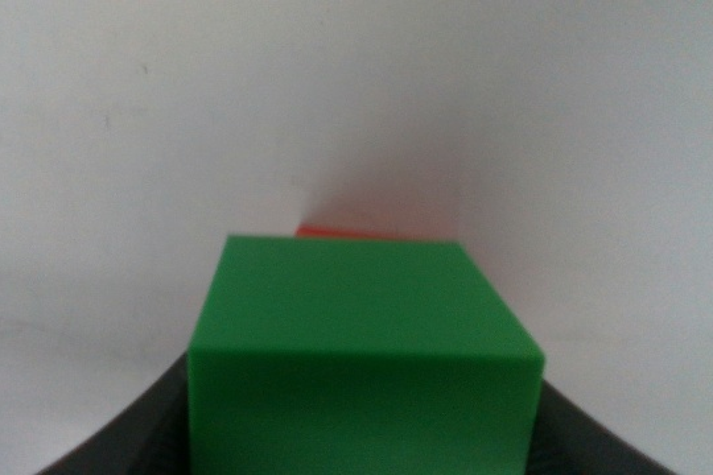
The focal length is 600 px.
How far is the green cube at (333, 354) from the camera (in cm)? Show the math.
Actual size ~ 5.4 cm
Endpoints: (188, 354), (542, 354)
Size in pixels = 542 - 188 = 354 px
Distance = focal length * actual size / size in pixels = 600 * 5.4 / 354 = 9.2 cm
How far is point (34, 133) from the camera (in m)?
0.18
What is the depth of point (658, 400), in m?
0.18
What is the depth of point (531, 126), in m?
0.17
